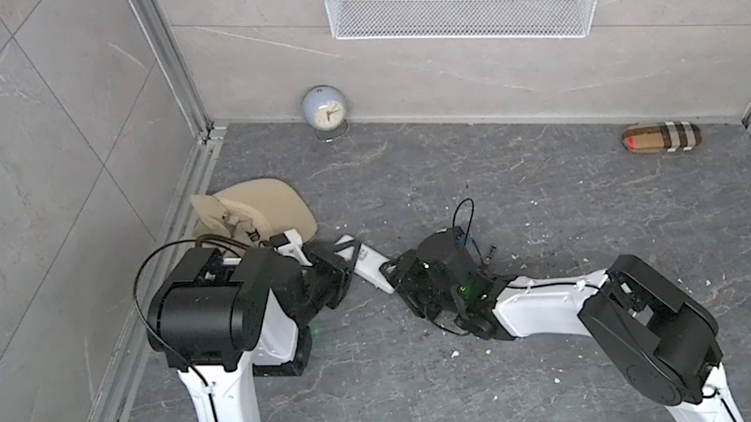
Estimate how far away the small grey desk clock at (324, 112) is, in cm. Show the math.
Edge pixels: (315, 84), (334, 141)
Actual size ~ 12.3 cm
Size in the image = sqrt((334 - 315)**2 + (141 - 84)**2) = 60 px
Focal length ~ 580 px
Depth = focal length * actual size / size in the image = 580 * 12.3 / 60 = 118.9 cm
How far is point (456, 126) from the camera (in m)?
1.223
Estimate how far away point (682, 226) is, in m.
1.069
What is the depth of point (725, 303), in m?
0.969
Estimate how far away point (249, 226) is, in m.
1.045
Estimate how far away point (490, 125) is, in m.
1.235
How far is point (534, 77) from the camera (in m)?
1.181
